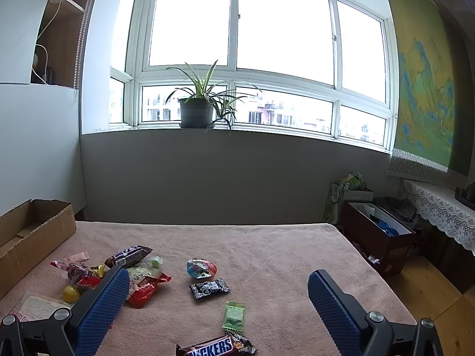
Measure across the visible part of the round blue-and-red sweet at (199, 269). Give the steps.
Physical size ≈ 4.6 cm
Edges: (186, 269), (217, 269)
Size in pixels = 217 - 186 = 31 px
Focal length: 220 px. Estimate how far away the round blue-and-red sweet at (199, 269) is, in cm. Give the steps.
Depth = focal length * physical size / size in pixels = 220 * 4.6 / 31 = 32.6 cm
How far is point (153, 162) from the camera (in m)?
0.805
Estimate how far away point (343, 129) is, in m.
1.513
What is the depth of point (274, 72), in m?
1.344
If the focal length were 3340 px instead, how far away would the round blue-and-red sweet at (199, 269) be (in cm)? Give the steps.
Depth = focal length * physical size / size in pixels = 3340 * 4.6 / 31 = 495.6 cm
